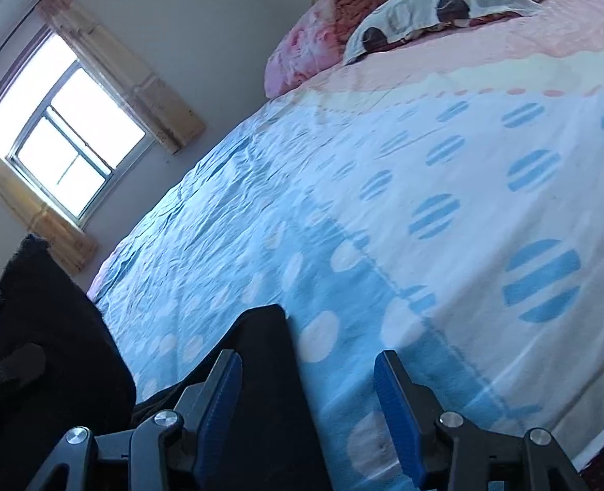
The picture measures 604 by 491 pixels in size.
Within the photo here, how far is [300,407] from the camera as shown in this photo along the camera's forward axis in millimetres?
139

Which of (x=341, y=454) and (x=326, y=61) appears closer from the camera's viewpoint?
(x=341, y=454)

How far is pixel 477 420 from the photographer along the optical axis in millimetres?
81

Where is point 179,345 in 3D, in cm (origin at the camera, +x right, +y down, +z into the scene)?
(-13.0, 10.3, 30.7)

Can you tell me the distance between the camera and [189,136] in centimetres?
199.7

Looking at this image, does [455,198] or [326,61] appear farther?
[326,61]

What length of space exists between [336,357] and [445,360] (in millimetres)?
60

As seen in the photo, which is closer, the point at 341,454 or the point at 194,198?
the point at 341,454

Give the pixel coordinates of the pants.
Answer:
(266,460)

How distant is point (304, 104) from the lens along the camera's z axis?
0.73m

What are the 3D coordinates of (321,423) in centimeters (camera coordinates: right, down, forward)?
(0.9, 8.0, 12.8)

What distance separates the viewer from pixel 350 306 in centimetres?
16.2

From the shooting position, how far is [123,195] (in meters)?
2.09

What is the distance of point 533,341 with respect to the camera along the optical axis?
78 mm

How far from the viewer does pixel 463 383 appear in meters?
0.09

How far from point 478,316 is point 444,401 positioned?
3.3 cm

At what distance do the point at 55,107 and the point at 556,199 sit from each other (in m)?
2.79

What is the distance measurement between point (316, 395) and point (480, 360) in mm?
81
